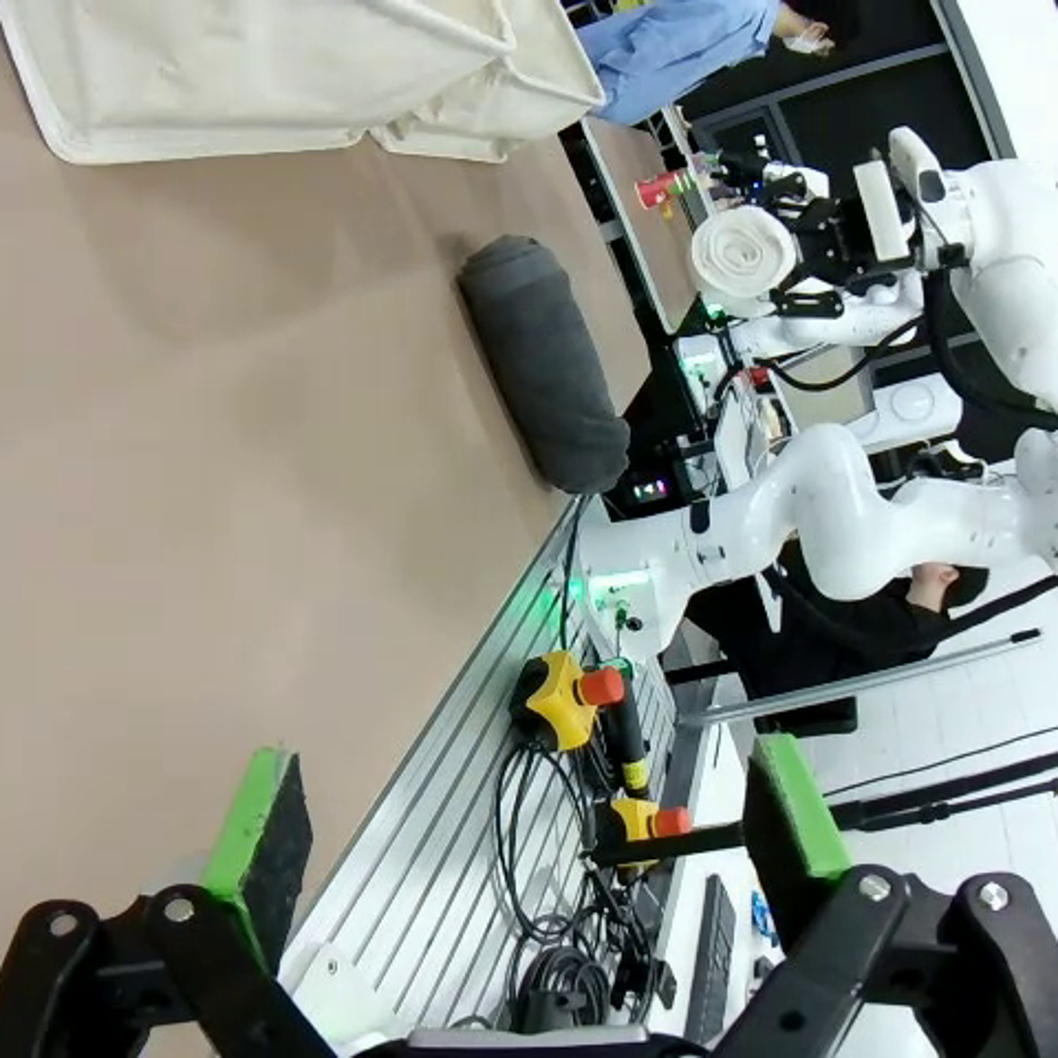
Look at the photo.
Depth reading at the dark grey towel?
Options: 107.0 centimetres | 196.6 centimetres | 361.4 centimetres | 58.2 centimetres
58.2 centimetres
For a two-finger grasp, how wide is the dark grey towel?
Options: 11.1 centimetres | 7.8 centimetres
7.8 centimetres
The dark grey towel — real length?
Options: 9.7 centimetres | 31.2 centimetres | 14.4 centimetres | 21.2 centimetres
21.2 centimetres
